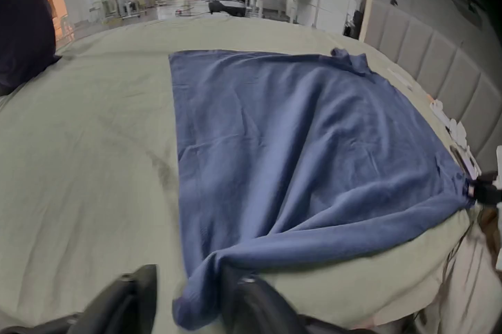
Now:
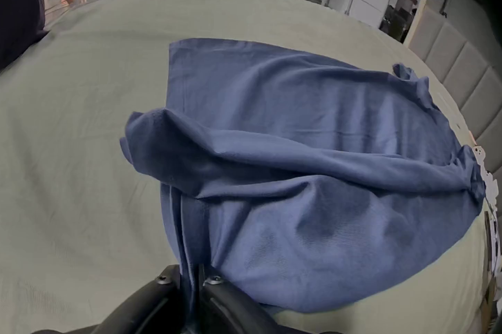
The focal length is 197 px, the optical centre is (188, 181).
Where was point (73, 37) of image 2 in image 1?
[94, 55]
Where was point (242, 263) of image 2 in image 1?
[226, 124]
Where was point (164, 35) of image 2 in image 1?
[165, 50]
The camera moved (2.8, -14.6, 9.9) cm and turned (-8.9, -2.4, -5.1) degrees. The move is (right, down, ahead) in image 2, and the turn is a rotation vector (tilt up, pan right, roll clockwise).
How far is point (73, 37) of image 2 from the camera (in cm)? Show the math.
Same point in image 1: (94, 55)
Lens distortion: too large to triangulate
Depth by eye ≈ 30.7 cm
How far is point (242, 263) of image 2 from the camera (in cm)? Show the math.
Same point in image 1: (226, 124)
Lens distortion: too large to triangulate
Depth by eye ≈ 10.9 cm
